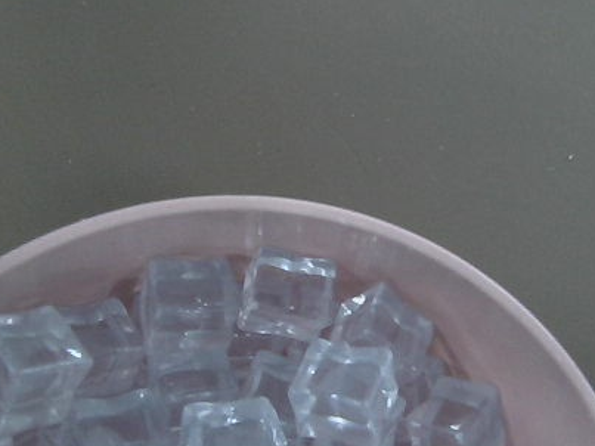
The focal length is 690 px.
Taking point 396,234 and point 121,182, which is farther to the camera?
point 121,182

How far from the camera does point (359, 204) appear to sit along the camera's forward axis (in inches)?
10.12

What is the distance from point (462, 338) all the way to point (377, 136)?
90 mm

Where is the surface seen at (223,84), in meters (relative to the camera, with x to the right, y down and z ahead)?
(-0.027, -0.051, 0.260)

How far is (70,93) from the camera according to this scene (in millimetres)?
257

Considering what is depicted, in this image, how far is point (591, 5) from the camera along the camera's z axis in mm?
269

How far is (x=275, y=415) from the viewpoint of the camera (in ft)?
0.633

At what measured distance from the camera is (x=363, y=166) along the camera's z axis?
0.849ft

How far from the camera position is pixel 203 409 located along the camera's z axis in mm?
191

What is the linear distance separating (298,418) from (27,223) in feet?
0.410

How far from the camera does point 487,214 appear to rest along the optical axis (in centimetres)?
25.8

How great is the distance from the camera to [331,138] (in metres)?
0.259

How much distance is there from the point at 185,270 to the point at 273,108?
89mm

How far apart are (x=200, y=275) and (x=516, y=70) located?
0.499 feet

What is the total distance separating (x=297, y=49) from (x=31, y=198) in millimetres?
110

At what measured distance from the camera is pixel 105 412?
0.186 metres

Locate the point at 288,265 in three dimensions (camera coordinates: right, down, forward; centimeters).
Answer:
(-0.2, 1.2, 19.7)

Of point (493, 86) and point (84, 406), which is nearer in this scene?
point (84, 406)

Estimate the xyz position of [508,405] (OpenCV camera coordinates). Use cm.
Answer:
(6.6, 5.7, 20.7)

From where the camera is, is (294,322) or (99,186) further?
(99,186)

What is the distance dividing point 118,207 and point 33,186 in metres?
0.030
